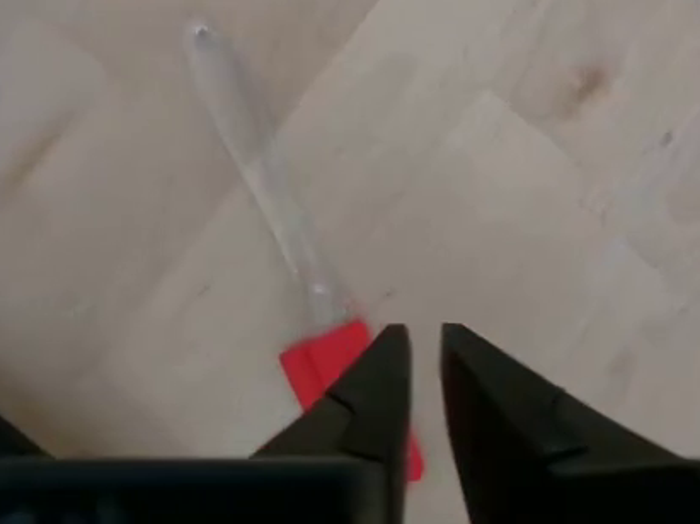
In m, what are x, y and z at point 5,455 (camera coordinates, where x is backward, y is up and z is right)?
(-0.198, -0.068, -0.121)

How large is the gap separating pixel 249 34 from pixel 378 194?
72 mm

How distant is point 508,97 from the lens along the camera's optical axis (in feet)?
0.613

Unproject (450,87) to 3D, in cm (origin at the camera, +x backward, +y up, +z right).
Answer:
(-18.8, 6.0, 3.5)

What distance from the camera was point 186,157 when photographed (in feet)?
0.654

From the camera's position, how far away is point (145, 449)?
0.687 feet

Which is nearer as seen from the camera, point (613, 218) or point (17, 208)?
point (613, 218)

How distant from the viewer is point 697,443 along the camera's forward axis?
19.0 centimetres

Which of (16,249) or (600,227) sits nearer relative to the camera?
(600,227)

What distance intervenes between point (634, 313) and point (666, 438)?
0.046 metres

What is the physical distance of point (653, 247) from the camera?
18.6 cm

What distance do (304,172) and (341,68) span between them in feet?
0.125

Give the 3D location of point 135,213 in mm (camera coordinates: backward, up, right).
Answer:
(-203, 18, -77)

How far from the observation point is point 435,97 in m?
0.189

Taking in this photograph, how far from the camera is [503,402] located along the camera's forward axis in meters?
0.071

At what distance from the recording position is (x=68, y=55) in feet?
0.658

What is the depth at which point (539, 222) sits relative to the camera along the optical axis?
0.620 feet

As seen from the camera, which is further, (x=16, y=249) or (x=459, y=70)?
(x=16, y=249)

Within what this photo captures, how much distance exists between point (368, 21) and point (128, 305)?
0.133m

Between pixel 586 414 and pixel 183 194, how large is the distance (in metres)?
0.166

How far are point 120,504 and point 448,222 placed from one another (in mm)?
166
